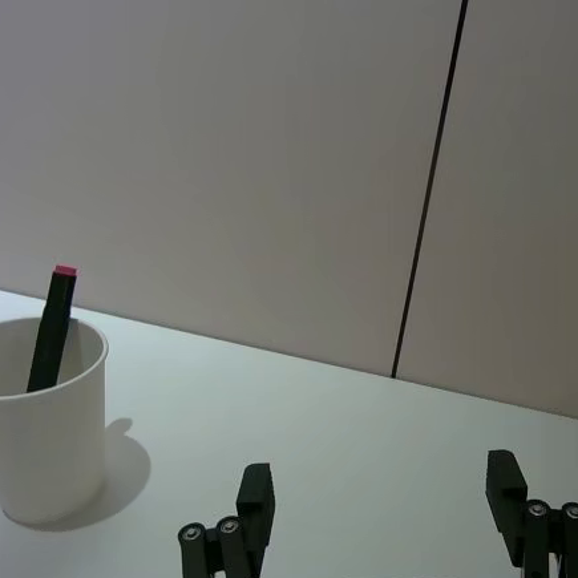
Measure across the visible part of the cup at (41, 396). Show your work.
Physical size ≈ 13.2 cm
Edges: (2, 322), (94, 498)
Apparent size = sqrt((94 - 2)^2 + (498 - 322)^2) = 199 px
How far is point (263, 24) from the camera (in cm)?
40.1
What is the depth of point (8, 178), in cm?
50.8
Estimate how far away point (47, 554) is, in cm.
32.7
